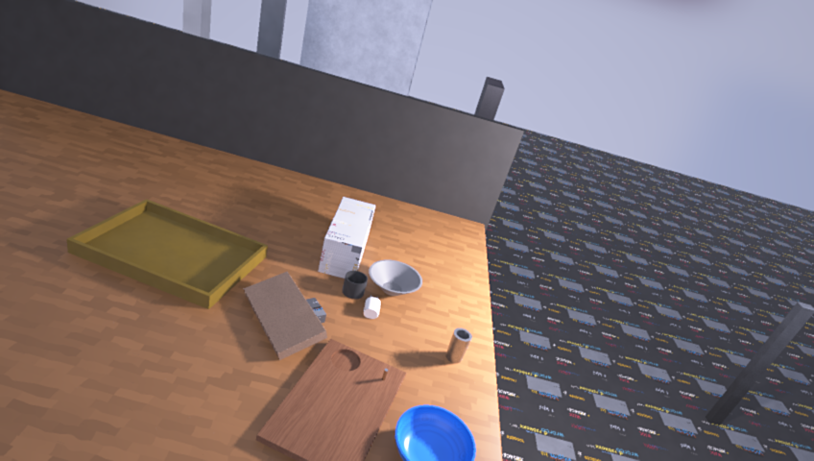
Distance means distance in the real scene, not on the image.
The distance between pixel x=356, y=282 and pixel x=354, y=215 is 0.162 m.
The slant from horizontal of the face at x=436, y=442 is 0°.
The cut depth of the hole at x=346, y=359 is 0.007 m.
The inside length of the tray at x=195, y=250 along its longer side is 0.268 m.
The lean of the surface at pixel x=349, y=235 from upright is 90°.
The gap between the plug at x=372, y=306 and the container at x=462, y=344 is 0.142 m.
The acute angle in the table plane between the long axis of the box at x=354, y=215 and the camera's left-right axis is 86°.
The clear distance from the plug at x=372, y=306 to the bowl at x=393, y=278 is 0.018 m.
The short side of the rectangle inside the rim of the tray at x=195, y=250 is 0.181 m.
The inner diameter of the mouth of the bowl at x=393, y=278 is 0.104 m.
